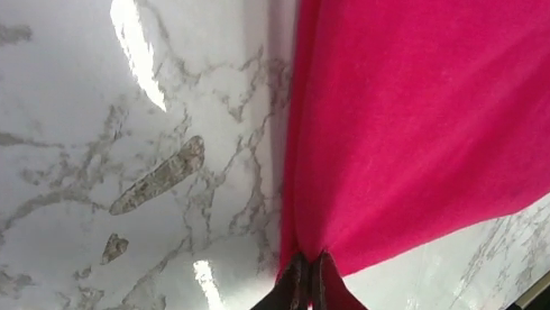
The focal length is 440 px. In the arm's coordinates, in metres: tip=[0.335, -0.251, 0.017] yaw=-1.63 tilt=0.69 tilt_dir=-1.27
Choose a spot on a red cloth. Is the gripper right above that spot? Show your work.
Red cloth: at (464, 63)
Spot straight below the gripper: (295, 250)
Error right in the image ≈ 0.064 m
Error up in the image ≈ 0.055 m
Image right, in the arm's axes = (cos(yaw), sin(yaw)) = (cos(-1.63), sin(-1.63)) = (-0.059, -0.998)
Image up, in the arm's axes = (-sin(yaw), cos(yaw)) = (0.998, -0.059)
Move = error right × image right + error up × image up = 0.064 × (-0.059, -0.998) + 0.055 × (0.998, -0.059) = (0.051, -0.067) m
Goal = tip + move = (0.335, -0.251) + (0.051, -0.067) = (0.386, -0.318) m
Distance to move = √(0.051² + (-0.067)²) = 0.084 m
Lined up (within 0.02 m)? 0.084 ≥ 0.02, so no
